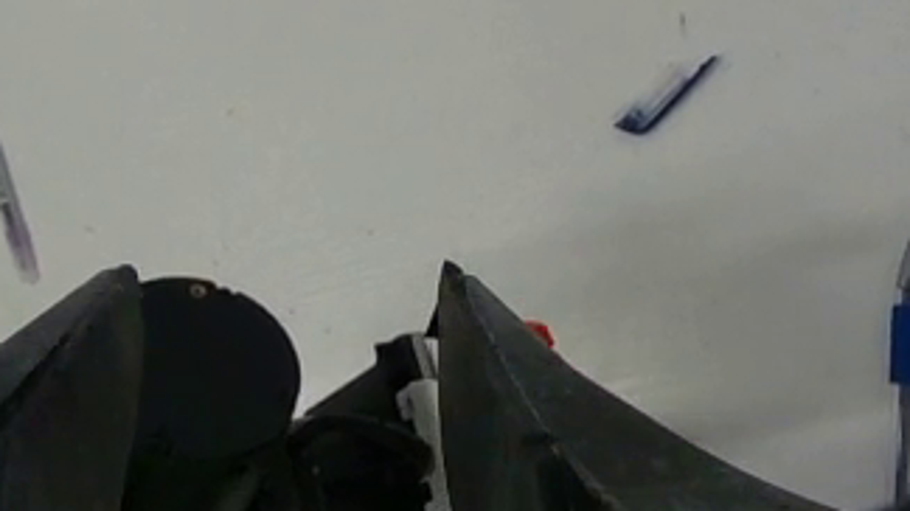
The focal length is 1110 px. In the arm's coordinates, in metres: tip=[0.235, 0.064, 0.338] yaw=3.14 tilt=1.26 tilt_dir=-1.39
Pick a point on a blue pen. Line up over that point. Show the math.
Blue pen: at (908, 315)
Spot straight below the gripper: (753, 460)
Gap right in the image ≈ 0.062 m
Gap up in the image ≈ 0.049 m
Image right, in the arm's axes = (cos(yaw), sin(yaw)) = (cos(3.14), sin(3.14)) = (-1.000, 0.002)
Image up, in the arm's axes = (-sin(yaw), cos(yaw)) = (-0.002, -1.000)
Move = gap right * image right + gap up * image up = 0.062 * (-1.000, 0.002) + 0.049 * (-0.002, -1.000) = (-0.062, -0.049) m
Goal = tip + move = (0.235, 0.064) + (-0.062, -0.049) = (0.173, 0.015) m
Distance to move = sqrt((-0.062)^2 + (-0.049)^2) = 0.079 m
Already lined up (within 0.02 m)? 0.079 >= 0.02, so no
